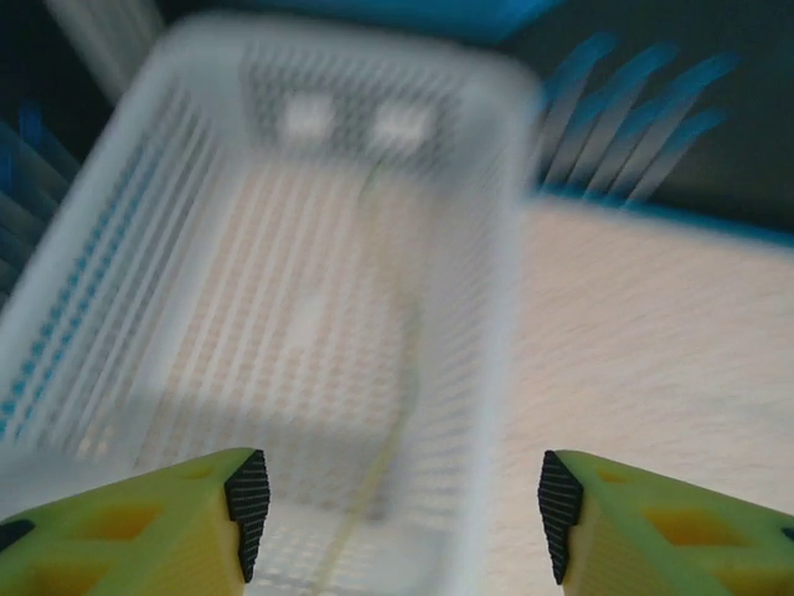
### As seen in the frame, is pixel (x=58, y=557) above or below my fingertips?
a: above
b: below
b

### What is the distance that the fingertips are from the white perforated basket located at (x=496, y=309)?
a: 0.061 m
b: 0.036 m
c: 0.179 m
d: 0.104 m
c

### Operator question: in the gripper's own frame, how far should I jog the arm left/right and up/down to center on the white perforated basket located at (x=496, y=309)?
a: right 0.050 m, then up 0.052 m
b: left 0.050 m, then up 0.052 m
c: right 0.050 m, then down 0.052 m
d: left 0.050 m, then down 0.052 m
c

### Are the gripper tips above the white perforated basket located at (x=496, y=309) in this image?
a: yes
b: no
b

